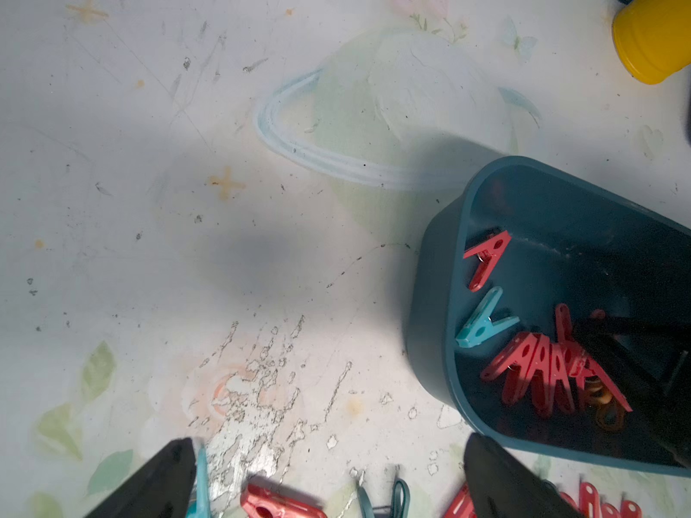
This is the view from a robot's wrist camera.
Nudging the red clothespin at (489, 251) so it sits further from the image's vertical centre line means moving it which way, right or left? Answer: Right
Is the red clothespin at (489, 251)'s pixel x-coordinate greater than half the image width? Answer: Yes
